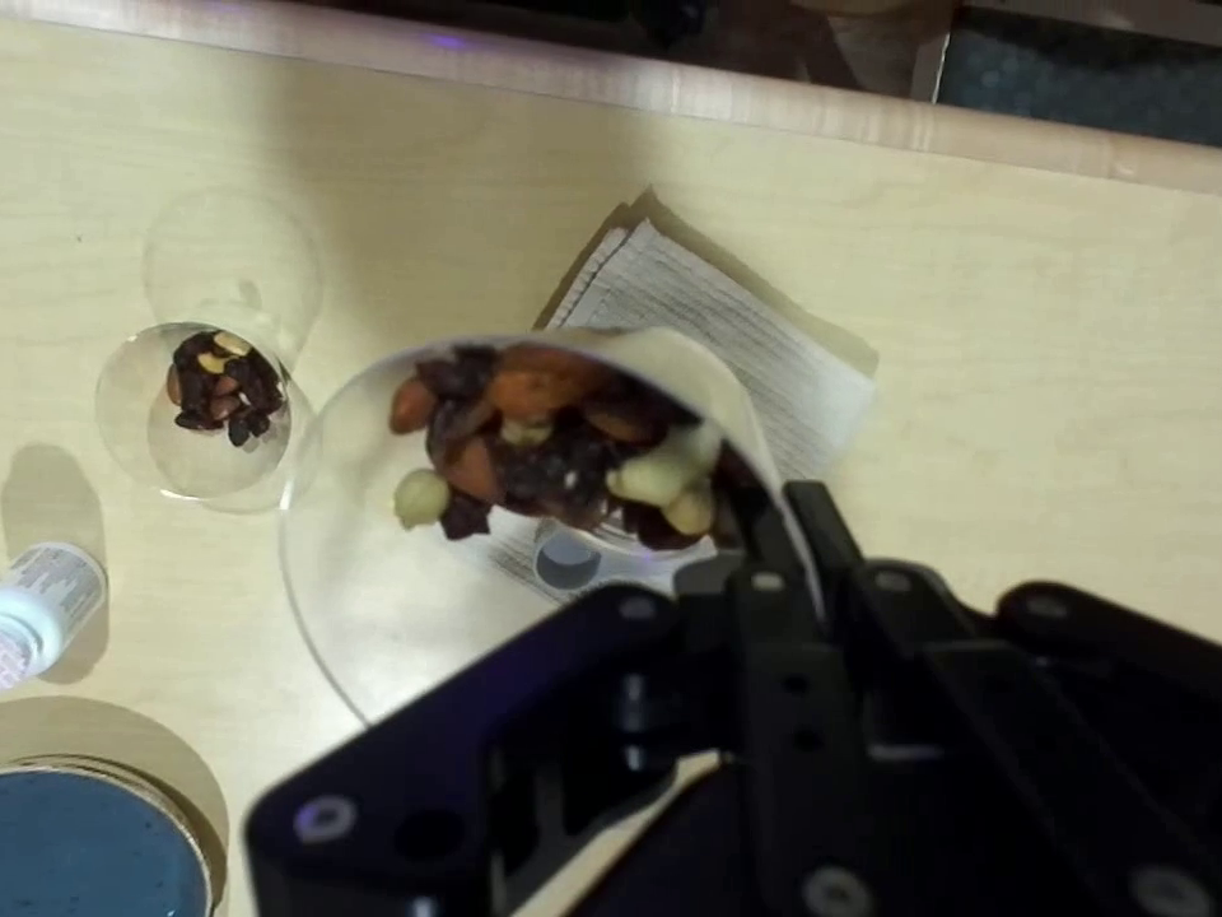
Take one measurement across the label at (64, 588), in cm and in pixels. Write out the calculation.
Real size ≈ 4.7 cm
Endpoints: (20, 555), (93, 611)
Size in the image = √((93 − 20)² + (611 − 555)²) = 92 px
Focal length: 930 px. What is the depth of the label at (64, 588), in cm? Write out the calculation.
Distance = focal length × real size / size in the image = 930 × 4.7 / 92 = 47.5 cm
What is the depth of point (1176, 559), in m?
0.622
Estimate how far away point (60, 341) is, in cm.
49.3
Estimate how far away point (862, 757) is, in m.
0.089
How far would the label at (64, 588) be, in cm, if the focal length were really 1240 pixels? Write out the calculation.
Distance = focal length × real size / size in the image = 1240 × 4.7 / 92 = 63.3 cm
